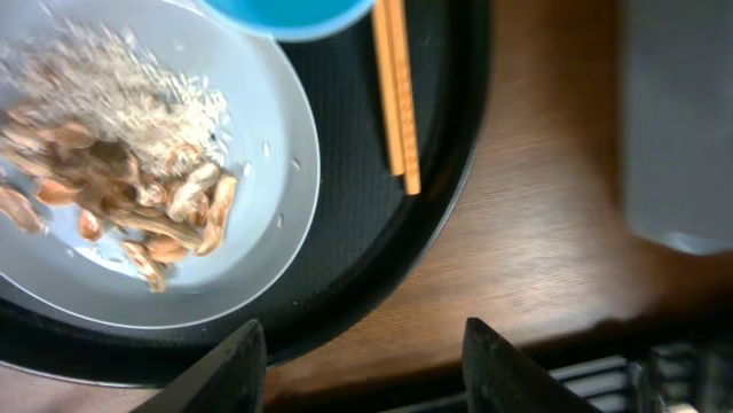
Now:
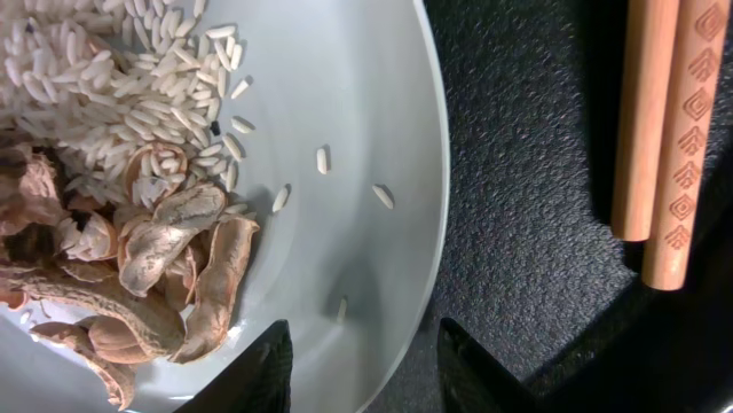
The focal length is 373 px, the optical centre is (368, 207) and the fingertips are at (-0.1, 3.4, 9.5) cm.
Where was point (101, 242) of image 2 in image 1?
[157, 195]
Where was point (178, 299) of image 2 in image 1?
[196, 225]
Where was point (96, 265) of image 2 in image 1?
[153, 209]
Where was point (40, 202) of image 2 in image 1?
[132, 175]
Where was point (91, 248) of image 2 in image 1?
[151, 199]
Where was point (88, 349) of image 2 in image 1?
[146, 253]
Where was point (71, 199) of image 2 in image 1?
[143, 174]
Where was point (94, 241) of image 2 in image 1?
[153, 195]
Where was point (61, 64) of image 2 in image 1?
[142, 112]
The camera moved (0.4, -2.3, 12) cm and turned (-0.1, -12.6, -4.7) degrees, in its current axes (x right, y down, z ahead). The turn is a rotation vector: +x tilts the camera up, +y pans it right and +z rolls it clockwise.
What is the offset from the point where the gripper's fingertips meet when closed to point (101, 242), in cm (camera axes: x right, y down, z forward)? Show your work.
Same point in image 1: (157, 195)
Lens distortion: small
Corrected for the turn = (157, 195) rotated by (0.1, 12.6, 4.7) degrees = (256, 183)
Parallax in x = 256 − 101 = 155 px
Pixels from centre = 256 − 368 = -112 px
Depth = (focal length × move right − pixels from centre × move ahead) / parallax = (373 × 0.4 − (-112) × 12) / 155 = (149.2 − (-1344)) / 155 = 1493.2 / 155 = 9.6 cm
Right of the camera = (x − centre x) × depth / focal length = (101 − 368) × 9.6 / 373 = -6.9 cm
Down from the camera = (y − centre y) × depth / focal length = (242 − 207) × 9.6 / 373 = 0.9 cm
Offset = (right, down, depth) − fingertips = (-6.9, 0.9, 9.6) − (-0.1, 3.4, 9.5) = (-6.8, -2.5, 0.1) cm
Between the fingers? no
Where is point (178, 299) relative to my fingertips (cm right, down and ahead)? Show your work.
Same point in image 1: (196, 225)
Lens distortion: small
Corrected for the turn = (196, 225) rotated by (0.1, 12.6, 4.7) degrees = (287, 213)
Parallax in x = 287 − 178 = 109 px
Pixels from centre = 287 − 368 = -81 px
Depth = (focal length × move right − pixels from centre × move ahead) / parallax = (373 × 0.4 − (-81) × 12) / 109 = (149.2 − (-972)) / 109 = 1121.2 / 109 = 10.3 cm
Right of the camera = (x − centre x) × depth / focal length = (178 − 368) × 10.3 / 373 = -5.2 cm
Down from the camera = (y − centre y) × depth / focal length = (299 − 207) × 10.3 / 373 = 2.5 cm
Offset = (right, down, depth) − fingertips = (-5.2, 2.5, 10.3) − (-0.1, 3.4, 9.5) = (-5.1, -0.9, 0.8) cm
Between the fingers? no
